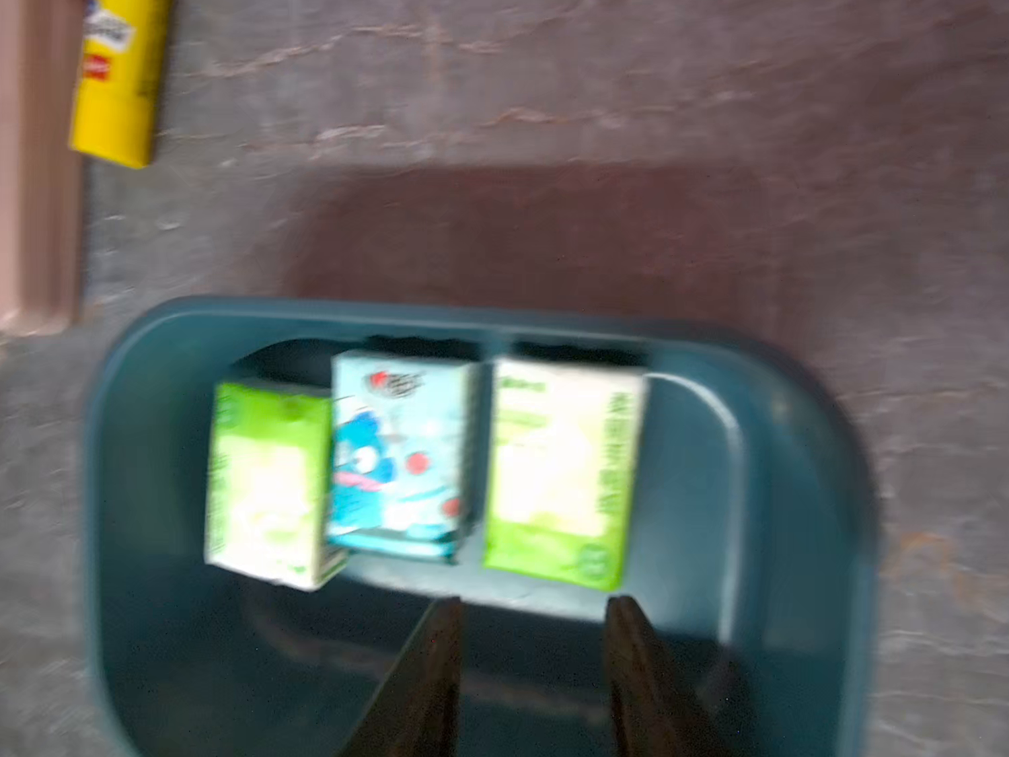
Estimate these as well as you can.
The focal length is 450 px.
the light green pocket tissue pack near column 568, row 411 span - 7 cm
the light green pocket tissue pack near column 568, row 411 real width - 5 cm
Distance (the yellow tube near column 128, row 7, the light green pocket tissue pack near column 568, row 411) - 25 cm
